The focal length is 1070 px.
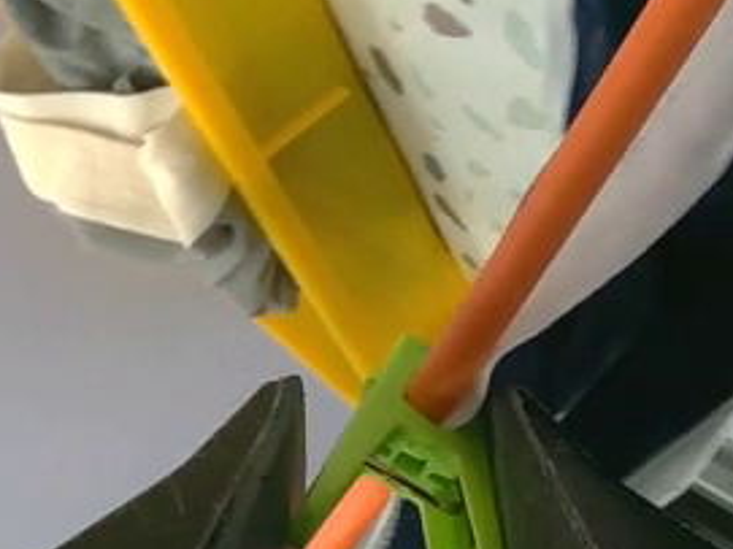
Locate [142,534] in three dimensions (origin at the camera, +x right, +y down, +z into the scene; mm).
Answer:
(-19, 22, 90)

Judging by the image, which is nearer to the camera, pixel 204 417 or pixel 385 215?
pixel 385 215

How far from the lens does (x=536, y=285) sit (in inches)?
4.89

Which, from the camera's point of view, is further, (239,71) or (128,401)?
(128,401)

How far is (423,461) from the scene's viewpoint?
0.444ft

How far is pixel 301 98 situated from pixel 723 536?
22.4cm

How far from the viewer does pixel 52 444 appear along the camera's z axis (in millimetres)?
644

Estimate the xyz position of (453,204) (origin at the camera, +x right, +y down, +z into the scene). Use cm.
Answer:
(3.3, -2.7, 40.7)

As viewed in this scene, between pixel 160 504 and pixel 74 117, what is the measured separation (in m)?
0.345

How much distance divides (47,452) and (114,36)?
328mm

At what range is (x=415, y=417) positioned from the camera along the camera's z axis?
13.3 cm

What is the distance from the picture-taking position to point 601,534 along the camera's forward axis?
0.088 meters

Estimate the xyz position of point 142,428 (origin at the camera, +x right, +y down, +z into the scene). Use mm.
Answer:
(-140, 96, 669)

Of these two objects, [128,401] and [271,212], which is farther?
[128,401]

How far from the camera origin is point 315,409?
2.357ft

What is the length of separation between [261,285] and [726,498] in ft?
0.643

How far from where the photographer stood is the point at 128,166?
414 mm

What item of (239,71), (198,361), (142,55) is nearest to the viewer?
(239,71)

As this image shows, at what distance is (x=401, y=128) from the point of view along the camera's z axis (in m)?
0.396

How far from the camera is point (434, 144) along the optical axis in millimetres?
379

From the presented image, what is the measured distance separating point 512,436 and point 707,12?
50 millimetres

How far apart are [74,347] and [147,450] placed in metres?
0.087

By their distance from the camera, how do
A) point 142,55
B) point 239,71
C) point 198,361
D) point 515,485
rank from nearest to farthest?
point 515,485, point 239,71, point 142,55, point 198,361
